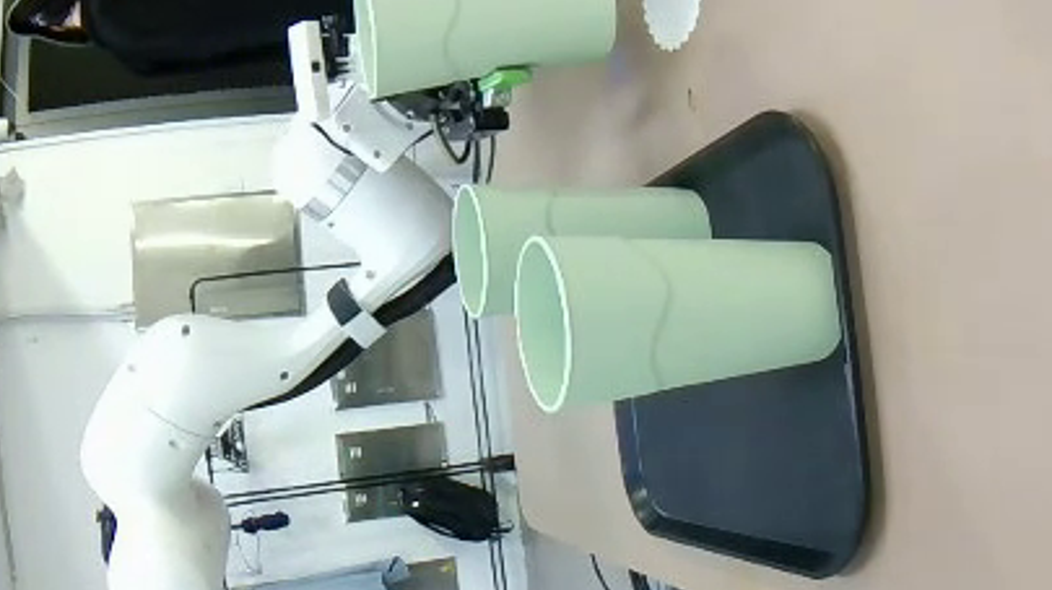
The longest measurement of the cup located at (622, 315) is around 0.168m.
To fit around the cup located at (622, 315), the fingers should spread 0.070m.
From the lens, the black tray located at (741, 469) is about 0.611m away.
